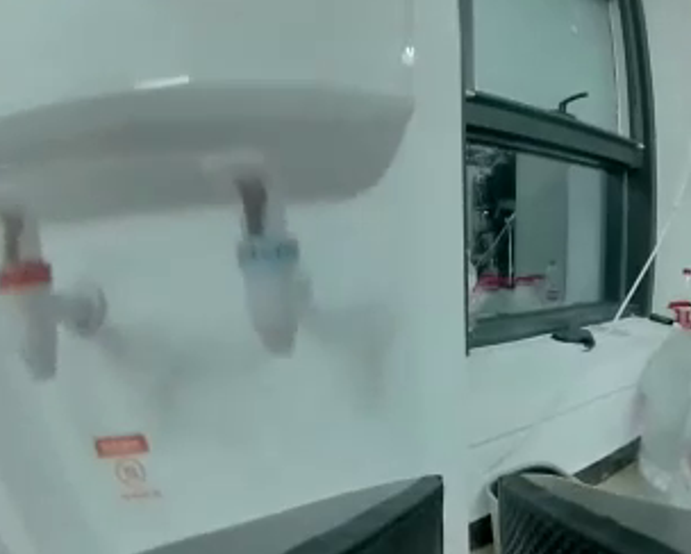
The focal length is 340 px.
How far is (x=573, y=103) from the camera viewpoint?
3.089 feet

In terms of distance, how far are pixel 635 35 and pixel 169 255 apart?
1.698 m

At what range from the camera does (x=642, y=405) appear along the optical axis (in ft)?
2.165

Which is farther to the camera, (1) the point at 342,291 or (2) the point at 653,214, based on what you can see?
(2) the point at 653,214

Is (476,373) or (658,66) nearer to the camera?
(476,373)

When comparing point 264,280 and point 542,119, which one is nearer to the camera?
point 264,280

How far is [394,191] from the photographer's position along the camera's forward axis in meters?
0.175

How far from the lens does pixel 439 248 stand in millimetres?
166

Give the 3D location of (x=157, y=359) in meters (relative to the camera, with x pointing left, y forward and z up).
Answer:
(0.100, 0.179, -0.041)

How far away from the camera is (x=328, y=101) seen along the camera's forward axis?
0.149 metres

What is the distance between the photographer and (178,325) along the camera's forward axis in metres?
0.180

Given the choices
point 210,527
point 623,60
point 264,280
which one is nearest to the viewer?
point 264,280

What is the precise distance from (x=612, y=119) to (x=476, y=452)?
129.3 cm

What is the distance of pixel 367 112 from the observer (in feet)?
0.507

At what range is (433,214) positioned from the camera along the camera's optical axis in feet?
0.540

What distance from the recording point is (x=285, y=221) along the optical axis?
0.596 feet

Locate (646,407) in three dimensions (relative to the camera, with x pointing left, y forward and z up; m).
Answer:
(-0.777, 0.633, -0.349)

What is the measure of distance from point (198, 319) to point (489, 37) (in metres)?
1.111

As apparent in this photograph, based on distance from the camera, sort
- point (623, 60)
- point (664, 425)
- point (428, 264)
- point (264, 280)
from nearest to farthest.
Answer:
point (264, 280) < point (428, 264) < point (664, 425) < point (623, 60)

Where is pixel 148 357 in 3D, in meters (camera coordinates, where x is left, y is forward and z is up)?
(0.105, 0.179, -0.039)

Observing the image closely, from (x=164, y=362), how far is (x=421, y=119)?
17.7 cm

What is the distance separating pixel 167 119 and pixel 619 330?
4.108 feet

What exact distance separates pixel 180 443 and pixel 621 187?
1532mm
